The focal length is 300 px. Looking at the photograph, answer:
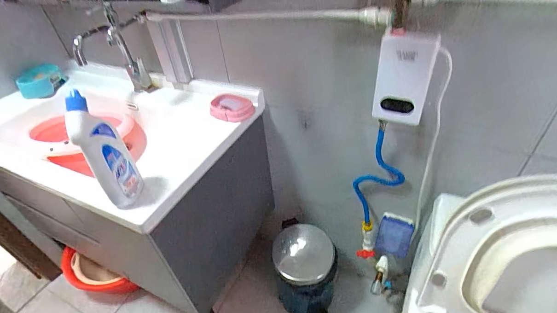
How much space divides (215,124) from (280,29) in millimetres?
432

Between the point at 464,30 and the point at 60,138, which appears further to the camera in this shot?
the point at 60,138

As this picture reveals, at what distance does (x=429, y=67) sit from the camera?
61.5cm

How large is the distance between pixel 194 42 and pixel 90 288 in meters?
1.05

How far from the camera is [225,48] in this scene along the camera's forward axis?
1.03m

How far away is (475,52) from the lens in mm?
602

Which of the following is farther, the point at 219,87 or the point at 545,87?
the point at 219,87

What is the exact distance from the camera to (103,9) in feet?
2.58

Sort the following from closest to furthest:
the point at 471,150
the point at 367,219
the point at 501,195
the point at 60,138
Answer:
the point at 501,195 < the point at 471,150 < the point at 60,138 < the point at 367,219

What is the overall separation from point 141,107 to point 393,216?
91.8 cm

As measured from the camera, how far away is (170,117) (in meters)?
1.03

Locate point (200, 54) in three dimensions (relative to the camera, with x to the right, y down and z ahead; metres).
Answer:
(-0.294, -0.387, 1.133)

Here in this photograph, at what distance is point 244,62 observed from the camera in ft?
3.53

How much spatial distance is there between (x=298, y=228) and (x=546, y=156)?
744mm

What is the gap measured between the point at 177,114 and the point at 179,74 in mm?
250

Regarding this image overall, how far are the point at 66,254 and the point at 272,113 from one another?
1.13 m

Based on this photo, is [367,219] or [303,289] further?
[303,289]

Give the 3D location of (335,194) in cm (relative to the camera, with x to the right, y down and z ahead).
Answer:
(20.1, 13.3, 105.1)

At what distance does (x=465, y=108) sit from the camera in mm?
687

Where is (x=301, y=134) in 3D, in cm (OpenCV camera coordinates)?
(7.5, -7.2, 97.4)

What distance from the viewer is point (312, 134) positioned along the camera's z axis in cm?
96.4

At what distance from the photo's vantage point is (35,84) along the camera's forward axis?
106.6cm

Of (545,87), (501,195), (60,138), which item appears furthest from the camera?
(60,138)
